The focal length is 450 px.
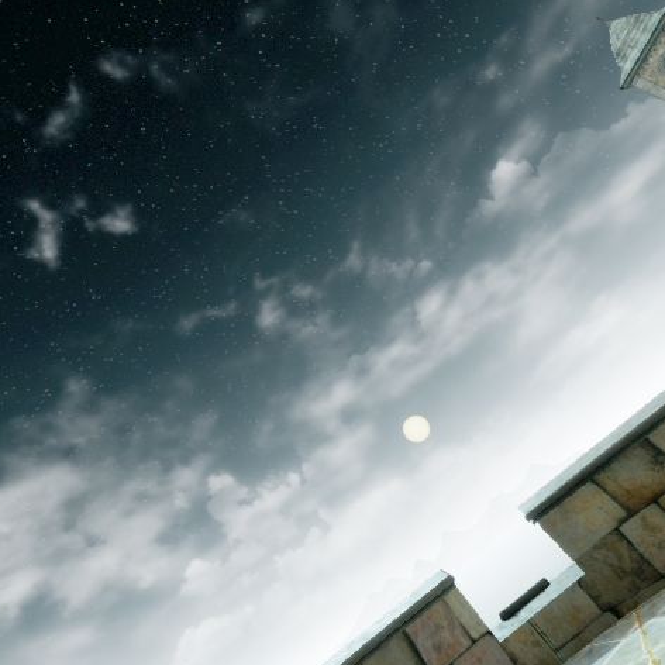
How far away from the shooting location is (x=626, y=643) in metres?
4.31

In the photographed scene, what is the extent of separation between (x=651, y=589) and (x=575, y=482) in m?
1.33

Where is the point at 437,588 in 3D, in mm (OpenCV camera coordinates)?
(1314, 3236, 5396)

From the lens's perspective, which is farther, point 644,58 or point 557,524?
point 644,58

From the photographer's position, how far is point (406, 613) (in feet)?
17.1

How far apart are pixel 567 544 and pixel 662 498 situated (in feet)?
3.84

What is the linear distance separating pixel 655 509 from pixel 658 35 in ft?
158

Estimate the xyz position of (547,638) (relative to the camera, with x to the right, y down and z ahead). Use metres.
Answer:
(2.53, 3.64, 5.06)

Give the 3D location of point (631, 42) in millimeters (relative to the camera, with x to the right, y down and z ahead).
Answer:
(25147, -23959, 41874)

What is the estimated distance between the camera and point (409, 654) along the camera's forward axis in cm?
502

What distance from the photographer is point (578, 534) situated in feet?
17.6

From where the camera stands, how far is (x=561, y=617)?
5.11 metres

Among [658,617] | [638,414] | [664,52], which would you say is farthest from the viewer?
[664,52]

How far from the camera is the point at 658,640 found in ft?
12.9

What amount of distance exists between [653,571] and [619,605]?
0.54 meters

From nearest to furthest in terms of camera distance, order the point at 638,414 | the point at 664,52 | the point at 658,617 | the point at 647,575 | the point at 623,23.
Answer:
the point at 658,617 < the point at 647,575 < the point at 638,414 < the point at 664,52 < the point at 623,23

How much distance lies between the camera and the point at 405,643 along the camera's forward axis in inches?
201

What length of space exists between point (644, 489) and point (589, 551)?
38.0 inches

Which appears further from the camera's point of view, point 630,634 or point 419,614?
point 419,614

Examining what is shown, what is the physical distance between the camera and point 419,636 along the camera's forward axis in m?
5.14

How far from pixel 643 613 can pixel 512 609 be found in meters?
1.49

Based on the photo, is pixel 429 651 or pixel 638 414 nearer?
pixel 429 651

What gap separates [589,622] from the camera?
502 centimetres
